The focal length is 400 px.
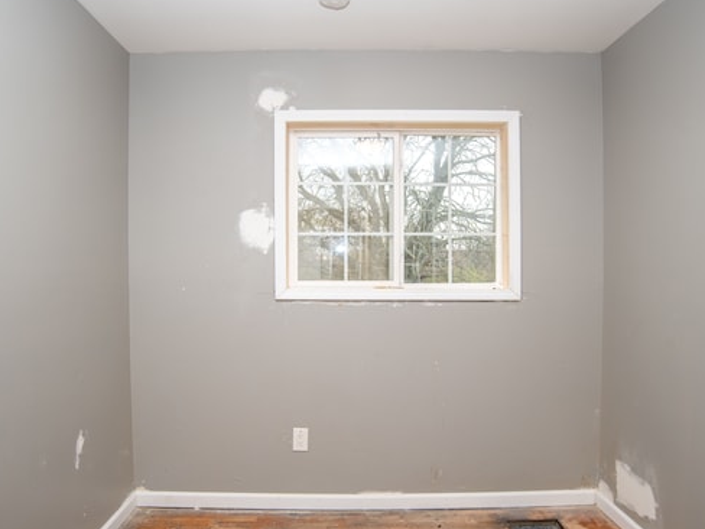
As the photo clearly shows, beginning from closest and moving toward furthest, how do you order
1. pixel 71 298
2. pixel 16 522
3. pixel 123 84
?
pixel 16 522 < pixel 71 298 < pixel 123 84

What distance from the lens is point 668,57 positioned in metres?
1.69

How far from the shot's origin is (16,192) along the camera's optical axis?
4.73ft

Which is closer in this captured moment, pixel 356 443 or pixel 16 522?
pixel 16 522

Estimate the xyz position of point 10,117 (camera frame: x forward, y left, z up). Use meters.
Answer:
(1.41, 1.17, 0.50)

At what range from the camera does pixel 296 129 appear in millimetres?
2227

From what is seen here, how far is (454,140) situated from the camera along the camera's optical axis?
88.9 inches

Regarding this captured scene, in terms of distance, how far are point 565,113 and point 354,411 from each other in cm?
195

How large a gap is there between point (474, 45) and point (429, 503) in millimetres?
2401

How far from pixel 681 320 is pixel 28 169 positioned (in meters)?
2.60

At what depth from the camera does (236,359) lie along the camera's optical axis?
7.09 ft

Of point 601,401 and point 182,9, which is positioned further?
point 601,401

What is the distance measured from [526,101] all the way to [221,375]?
217 centimetres

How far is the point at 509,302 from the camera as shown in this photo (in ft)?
7.01

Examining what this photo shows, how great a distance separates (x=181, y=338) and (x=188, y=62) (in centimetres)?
145

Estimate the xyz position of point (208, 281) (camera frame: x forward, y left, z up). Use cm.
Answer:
(216, 76, -9)

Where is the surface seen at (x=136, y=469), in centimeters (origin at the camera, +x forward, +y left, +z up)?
(218, 115, -109)

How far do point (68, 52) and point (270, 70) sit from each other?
2.87 ft

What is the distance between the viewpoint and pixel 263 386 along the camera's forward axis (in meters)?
2.16

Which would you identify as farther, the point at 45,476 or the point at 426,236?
the point at 426,236

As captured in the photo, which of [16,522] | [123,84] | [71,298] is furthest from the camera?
[123,84]

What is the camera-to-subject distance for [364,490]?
7.05 feet

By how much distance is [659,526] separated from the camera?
1741 mm
